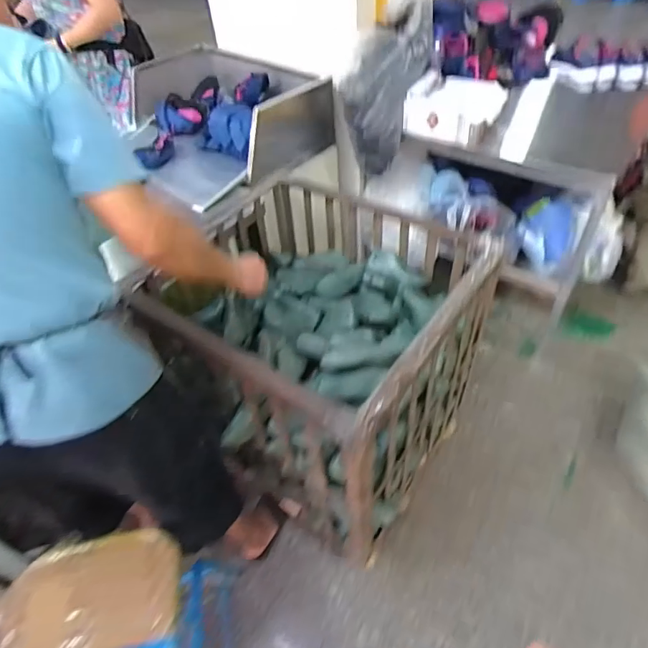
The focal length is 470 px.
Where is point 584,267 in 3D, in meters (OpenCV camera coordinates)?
(0.842, -0.182, 1.522)

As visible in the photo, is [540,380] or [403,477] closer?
[403,477]

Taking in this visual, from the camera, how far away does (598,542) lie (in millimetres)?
1329

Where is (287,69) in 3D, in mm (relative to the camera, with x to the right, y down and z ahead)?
(-130, -912, 1691)

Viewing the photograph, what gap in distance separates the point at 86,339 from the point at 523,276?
144.6 centimetres

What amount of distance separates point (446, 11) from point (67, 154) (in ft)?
4.858

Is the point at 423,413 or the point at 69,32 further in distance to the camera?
the point at 69,32

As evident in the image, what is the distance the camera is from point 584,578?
1278 mm

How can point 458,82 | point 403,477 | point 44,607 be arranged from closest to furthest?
point 44,607, point 403,477, point 458,82

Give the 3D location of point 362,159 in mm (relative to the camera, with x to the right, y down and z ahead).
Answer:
(136, -582, 1666)

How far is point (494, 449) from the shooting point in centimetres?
156.0

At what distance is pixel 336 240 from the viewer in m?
1.467

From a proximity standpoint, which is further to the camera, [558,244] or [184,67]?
[184,67]

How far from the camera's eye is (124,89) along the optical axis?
186.0 cm

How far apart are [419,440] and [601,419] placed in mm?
838

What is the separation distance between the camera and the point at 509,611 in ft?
4.121

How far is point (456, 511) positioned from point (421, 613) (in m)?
0.297

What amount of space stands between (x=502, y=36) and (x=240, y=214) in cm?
128.7

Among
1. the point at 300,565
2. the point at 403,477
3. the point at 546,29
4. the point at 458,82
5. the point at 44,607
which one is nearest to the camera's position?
the point at 44,607

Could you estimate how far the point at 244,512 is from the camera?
1.432 meters

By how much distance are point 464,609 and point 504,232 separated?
116.6cm

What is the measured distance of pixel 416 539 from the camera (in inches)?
55.28

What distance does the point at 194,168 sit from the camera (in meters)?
1.642
